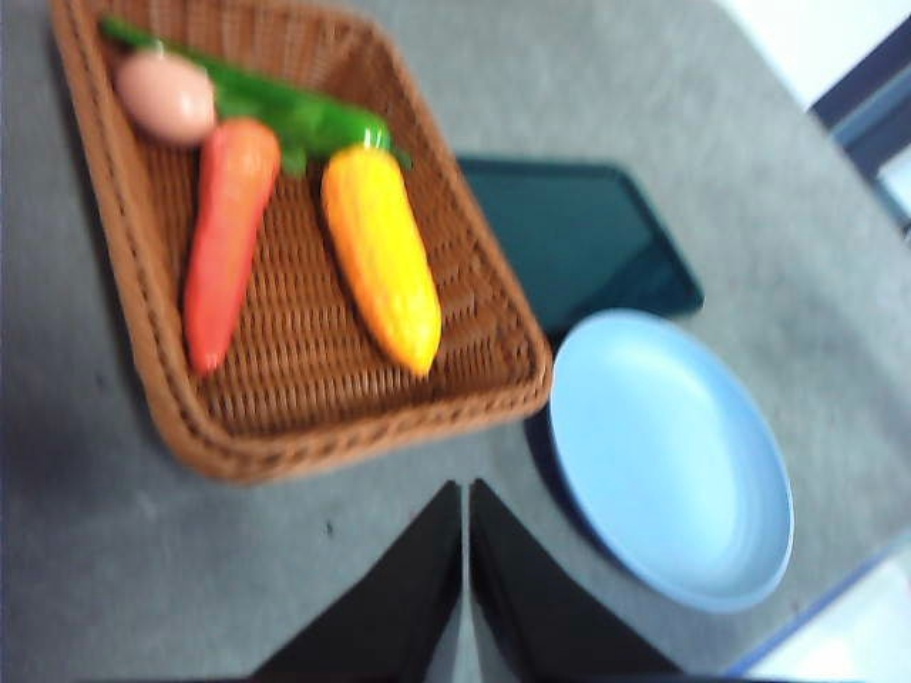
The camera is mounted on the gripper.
### The distance from the gripper fingertips to the long orange-yellow corn cob is what? Answer in mm.
Around 244 mm, I'd say.

### How much space is there between your fingertips and the brown woven wicker basket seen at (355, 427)? Answer in mm.
I'd put it at 162 mm.

